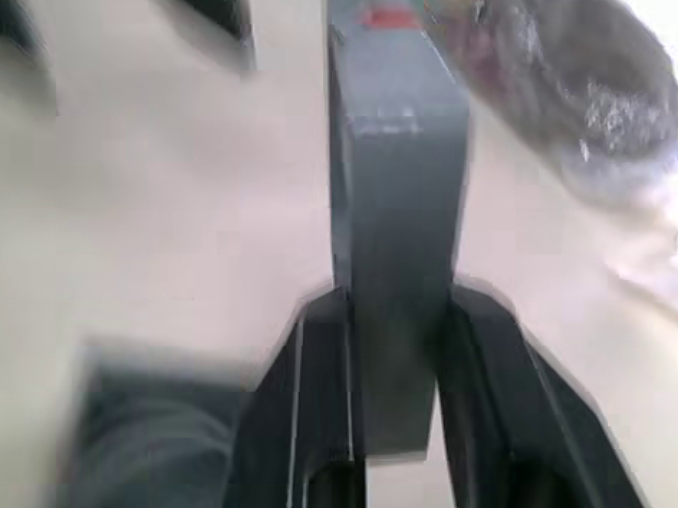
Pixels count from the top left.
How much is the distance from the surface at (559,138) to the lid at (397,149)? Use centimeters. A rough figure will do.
38
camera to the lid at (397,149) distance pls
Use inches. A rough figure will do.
3
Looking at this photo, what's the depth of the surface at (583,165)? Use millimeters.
413
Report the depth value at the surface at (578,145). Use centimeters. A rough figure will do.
41
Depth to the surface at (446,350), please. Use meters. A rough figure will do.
0.09
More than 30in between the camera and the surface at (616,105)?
no
